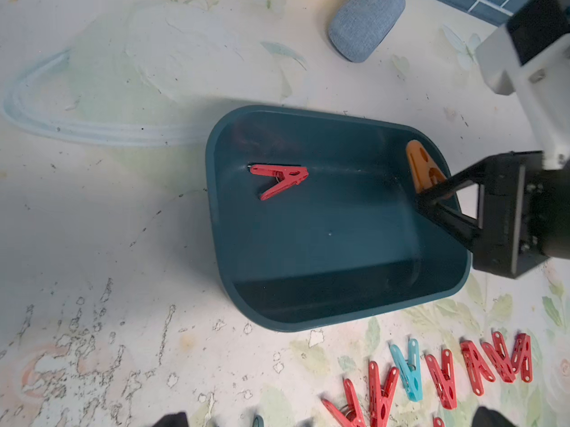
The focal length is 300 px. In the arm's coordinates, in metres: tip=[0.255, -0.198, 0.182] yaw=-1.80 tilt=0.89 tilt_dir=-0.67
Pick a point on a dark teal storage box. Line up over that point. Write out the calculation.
Dark teal storage box: pixel (328, 254)
Where the gripper would land: (228, 375)
Error right in the image ~ 0.085 m
Error up in the image ~ 0.101 m
Image right, in the arm's axes = (cos(yaw), sin(yaw)) = (cos(-1.80), sin(-1.80)) = (-0.227, -0.974)
Image up, in the arm's axes = (-sin(yaw), cos(yaw)) = (0.974, -0.227)
Move = error right * image right + error up * image up = 0.085 * (-0.227, -0.974) + 0.101 * (0.974, -0.227) = (0.079, -0.106) m
Target = tip + move = (0.255, -0.198) + (0.079, -0.106) = (0.334, -0.304) m
Length of the move = sqrt(0.079**2 + (-0.106)**2) = 0.132 m
Lined up to begin with (within 0.02 m)? 0.132 >= 0.02, so no
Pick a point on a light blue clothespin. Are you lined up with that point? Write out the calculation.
Light blue clothespin: pixel (409, 367)
Where the gripper would land: (228, 375)
Error right in the image ~ 0.180 m
Error up in the image ~ 0.001 m
Image right, in the arm's axes = (cos(yaw), sin(yaw)) = (cos(-1.80), sin(-1.80)) = (-0.227, -0.974)
Image up, in the arm's axes = (-sin(yaw), cos(yaw)) = (0.974, -0.227)
Move = error right * image right + error up * image up = 0.180 * (-0.227, -0.974) + 0.001 * (0.974, -0.227) = (-0.040, -0.176) m
Target = tip + move = (0.255, -0.198) + (-0.040, -0.176) = (0.215, -0.374) m
Length of the move = sqrt((-0.040)**2 + (-0.176)**2) = 0.180 m
Lined up (within 0.02 m)? 0.180 >= 0.02, so no
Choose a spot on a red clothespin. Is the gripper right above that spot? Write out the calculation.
Red clothespin: pixel (289, 175)
Where the gripper would land: (228, 375)
Error right in the image ~ 0.039 m
Error up in the image ~ 0.167 m
Image right, in the arm's axes = (cos(yaw), sin(yaw)) = (cos(-1.80), sin(-1.80)) = (-0.227, -0.974)
Image up, in the arm's axes = (-sin(yaw), cos(yaw)) = (0.974, -0.227)
Move = error right * image right + error up * image up = 0.039 * (-0.227, -0.974) + 0.167 * (0.974, -0.227) = (0.154, -0.076) m
Target = tip + move = (0.255, -0.198) + (0.154, -0.076) = (0.409, -0.274) m
Length of the move = sqrt(0.154**2 + (-0.076)**2) = 0.172 m
Lined up (within 0.02 m)? 0.172 >= 0.02, so no
